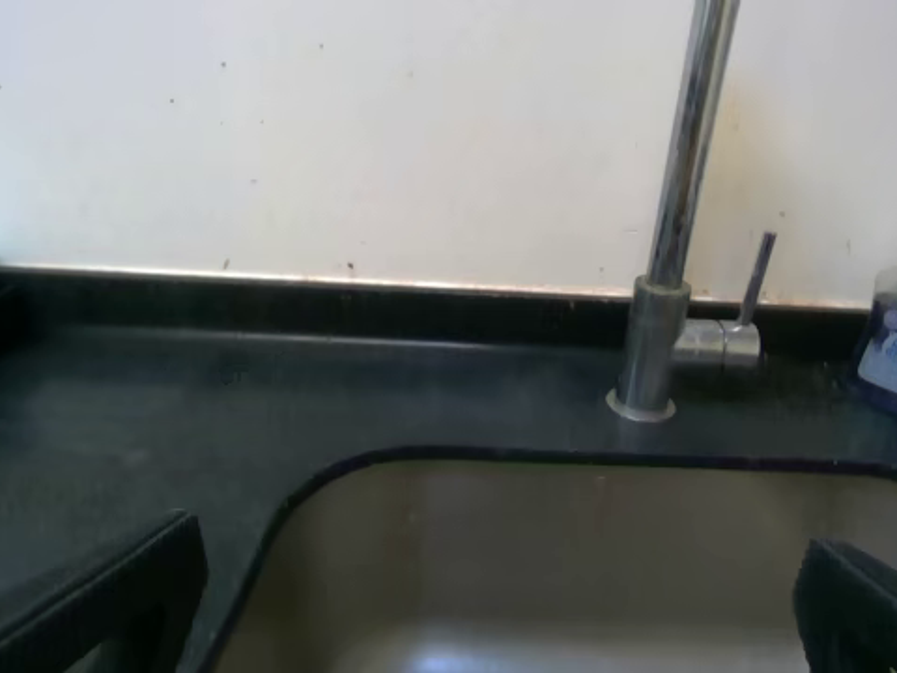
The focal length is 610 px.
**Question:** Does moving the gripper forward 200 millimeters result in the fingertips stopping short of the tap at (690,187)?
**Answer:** Yes.

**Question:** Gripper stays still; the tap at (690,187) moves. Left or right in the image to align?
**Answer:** Left.

